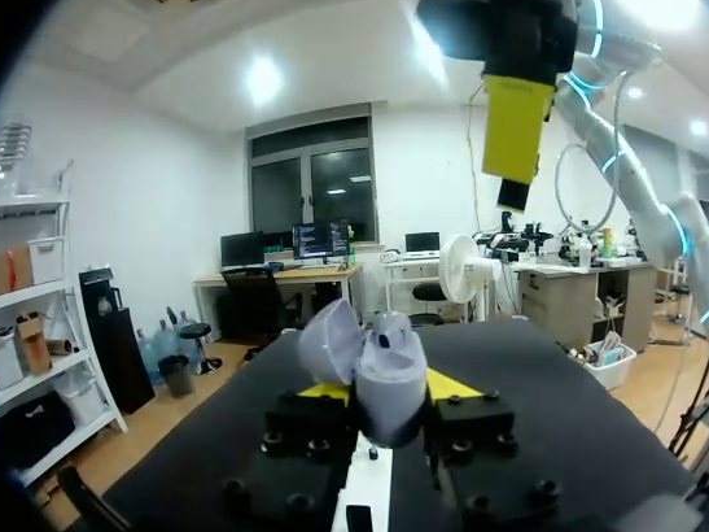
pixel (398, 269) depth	8ft
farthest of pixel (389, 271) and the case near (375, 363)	pixel (389, 271)
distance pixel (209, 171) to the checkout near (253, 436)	no checkout in view
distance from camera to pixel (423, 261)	7ft
